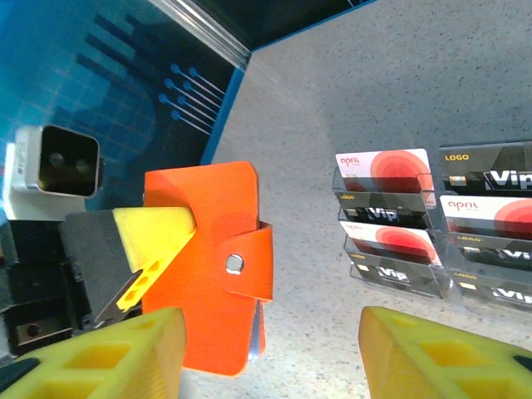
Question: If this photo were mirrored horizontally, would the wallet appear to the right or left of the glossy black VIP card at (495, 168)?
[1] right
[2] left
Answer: 1

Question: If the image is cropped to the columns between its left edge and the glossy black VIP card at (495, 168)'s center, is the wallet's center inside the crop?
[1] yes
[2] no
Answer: 1

